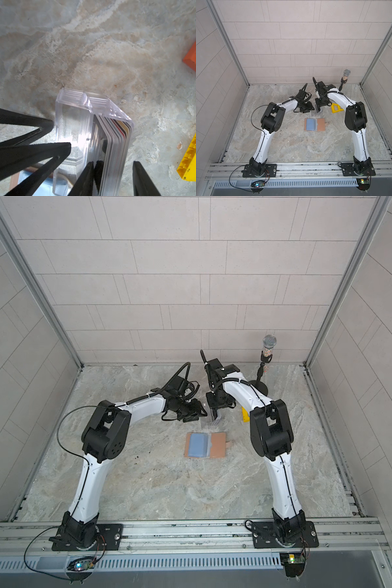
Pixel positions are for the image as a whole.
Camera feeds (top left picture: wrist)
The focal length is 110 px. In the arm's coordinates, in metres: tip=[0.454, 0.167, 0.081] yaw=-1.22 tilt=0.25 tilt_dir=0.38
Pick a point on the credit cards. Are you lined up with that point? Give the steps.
Credit cards: at (115, 135)
Spot straight below the gripper: (112, 168)
Error right in the image ≈ 0.002 m
Error up in the image ≈ 0.033 m
Image right, in the arm's axes = (cos(yaw), sin(yaw)) = (cos(-1.22), sin(-1.22)) = (0.344, -0.939)
Image up, in the arm's axes = (-sin(yaw), cos(yaw)) = (0.939, 0.344)
Move = error right × image right + error up × image up = 0.002 × (0.344, -0.939) + 0.033 × (0.939, 0.344) = (0.032, 0.009) m
Goal = tip + move = (0.454, 0.167) + (0.032, 0.009) = (0.486, 0.176) m
Distance to move = √(0.032² + 0.009²) = 0.033 m
Lined up (within 0.02 m)? 0.033 ≥ 0.02, so no
